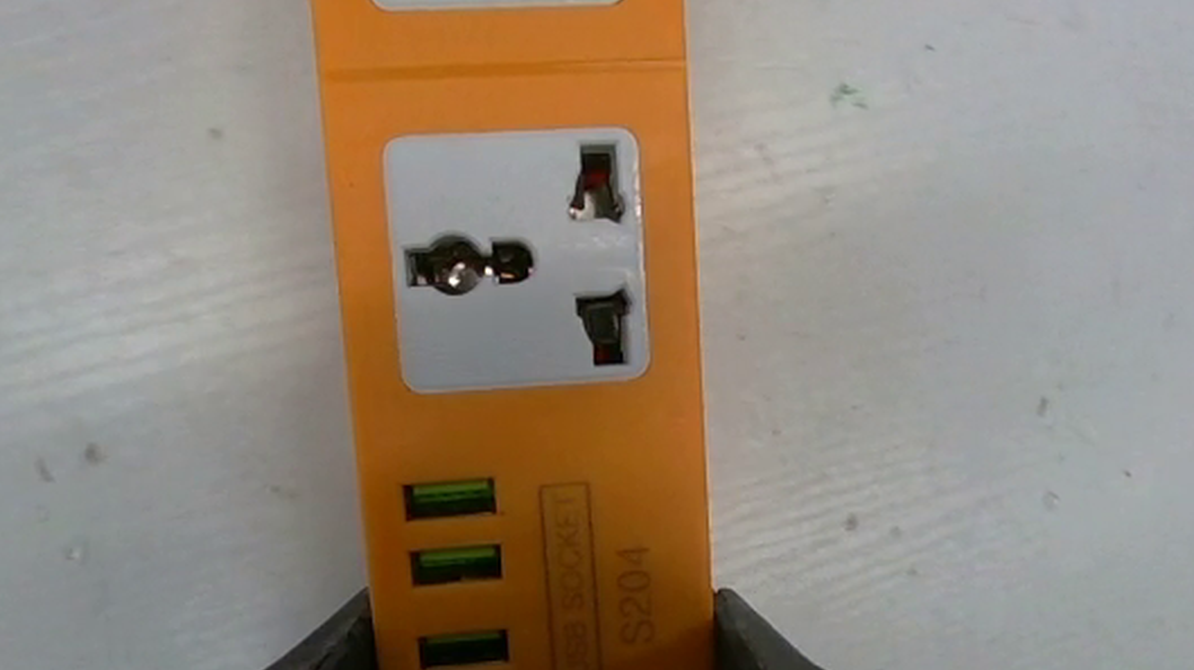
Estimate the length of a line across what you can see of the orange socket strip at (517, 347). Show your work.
Physical size ≈ 4.9 cm
Opposite edges: (347, 360), (698, 334)
Size in the image = √((698 - 347)² + (360 - 334)²) = 352 px
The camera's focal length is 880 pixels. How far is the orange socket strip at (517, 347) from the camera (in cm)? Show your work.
Depth = focal length · physical size / size in the image = 880 · 4.9 / 352 = 12.2 cm
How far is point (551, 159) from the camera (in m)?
0.12
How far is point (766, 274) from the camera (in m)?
0.16
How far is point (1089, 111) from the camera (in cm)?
16.3
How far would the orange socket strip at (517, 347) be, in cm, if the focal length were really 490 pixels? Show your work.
Depth = focal length · physical size / size in the image = 490 · 4.9 / 352 = 6.8 cm
